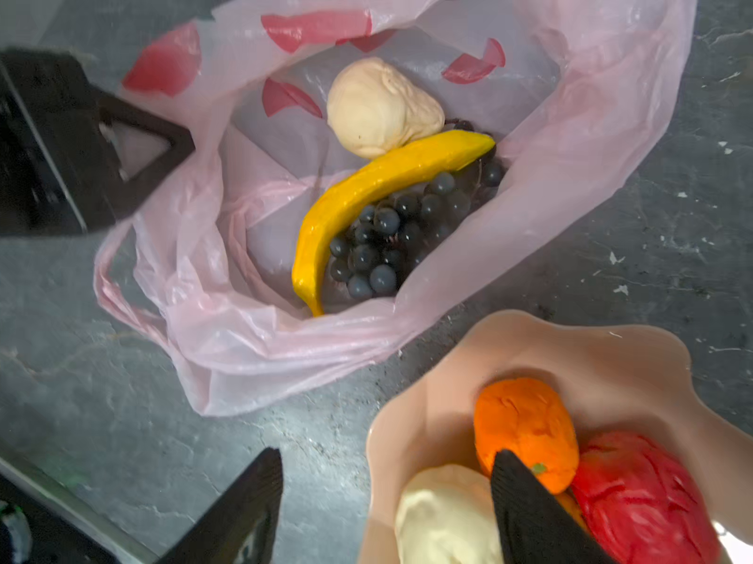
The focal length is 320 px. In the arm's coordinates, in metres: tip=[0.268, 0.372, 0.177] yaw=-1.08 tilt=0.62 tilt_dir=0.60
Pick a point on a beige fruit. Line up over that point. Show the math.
Beige fruit: pixel (444, 513)
Where the gripper would land: (398, 396)
Offset right in the picture ≈ 0.026 m
Offset up in the picture ≈ -0.062 m
Picture right, in the arm's axes = (cos(yaw), sin(yaw)) = (cos(-1.08), sin(-1.08)) = (0.471, -0.882)
Picture up, in the arm's axes = (-sin(yaw), cos(yaw)) = (0.882, 0.471)
Move = offset right × picture right + offset up × picture up = 0.026 × (0.471, -0.882) + (-0.062) × (0.882, 0.471) = (-0.042, -0.052) m
Target = tip + move = (0.268, 0.372) + (-0.042, -0.052) = (0.226, 0.320) m
Length of the move = √((-0.042)² + (-0.052)²) = 0.067 m
Already lined up (within 0.02 m)? 0.067 ≥ 0.02, so no
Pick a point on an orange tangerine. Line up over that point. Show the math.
Orange tangerine: pixel (523, 430)
Where the gripper would land: (398, 396)
Offset right in the picture ≈ 0.072 m
Offset up in the picture ≈ -0.017 m
Picture right, in the arm's axes = (cos(yaw), sin(yaw)) = (cos(-1.08), sin(-1.08)) = (0.471, -0.882)
Picture up, in the arm's axes = (-sin(yaw), cos(yaw)) = (0.882, 0.471)
Move = offset right × picture right + offset up × picture up = 0.072 × (0.471, -0.882) + (-0.017) × (0.882, 0.471) = (0.019, -0.072) m
Target = tip + move = (0.268, 0.372) + (0.019, -0.072) = (0.287, 0.300) m
Length of the move = √(0.019² + (-0.072)²) = 0.074 m
Already lined up (within 0.02 m)? 0.074 ≥ 0.02, so no
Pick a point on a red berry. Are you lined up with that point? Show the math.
Red berry: pixel (641, 497)
Where the gripper would land: (398, 396)
Offset right in the picture ≈ 0.133 m
Offset up in the picture ≈ -0.048 m
Picture right, in the arm's axes = (cos(yaw), sin(yaw)) = (cos(-1.08), sin(-1.08)) = (0.471, -0.882)
Picture up, in the arm's axes = (-sin(yaw), cos(yaw)) = (0.882, 0.471)
Move = offset right × picture right + offset up × picture up = 0.133 × (0.471, -0.882) + (-0.048) × (0.882, 0.471) = (0.020, -0.140) m
Target = tip + move = (0.268, 0.372) + (0.020, -0.140) = (0.288, 0.232) m
Length of the move = √(0.020² + (-0.140)²) = 0.141 m
Lined up (within 0.02 m)? 0.141 ≥ 0.02, so no
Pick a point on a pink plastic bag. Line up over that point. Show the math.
Pink plastic bag: pixel (248, 341)
Where the gripper would land: (398, 396)
Offset right in the picture ≈ -0.098 m
Offset up in the picture ≈ 0.032 m
Picture right, in the arm's axes = (cos(yaw), sin(yaw)) = (cos(-1.08), sin(-1.08)) = (0.471, -0.882)
Picture up, in the arm's axes = (-sin(yaw), cos(yaw)) = (0.882, 0.471)
Move = offset right × picture right + offset up × picture up = -0.098 × (0.471, -0.882) + 0.032 × (0.882, 0.471) = (-0.018, 0.102) m
Target = tip + move = (0.268, 0.372) + (-0.018, 0.102) = (0.250, 0.474) m
Length of the move = √((-0.018)² + 0.102²) = 0.104 m
Already lined up (within 0.02 m)? 0.104 ≥ 0.02, so no
